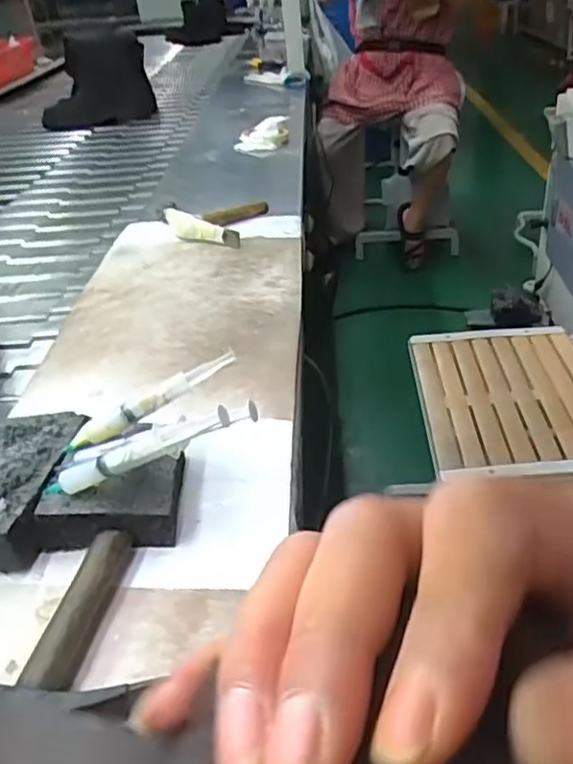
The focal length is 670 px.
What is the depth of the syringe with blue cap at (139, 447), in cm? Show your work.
Edge pixels: (46, 488), (256, 404)
Physical size ≈ 14.7 cm
Size in the image = √((256 − 46)² + (488 − 404)²) = 226 px
Distance = focal length × physical size / size in the image = 670 × 14.7 / 226 = 43.6 cm
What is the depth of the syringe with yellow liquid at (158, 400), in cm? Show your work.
Edge pixels: (67, 447), (235, 357)
Physical size ≈ 14.0 cm
Size in the image = √((235 − 67)² + (447 − 357)²) = 191 px
Distance = focal length × physical size / size in the image = 670 × 14.0 / 191 = 49.1 cm
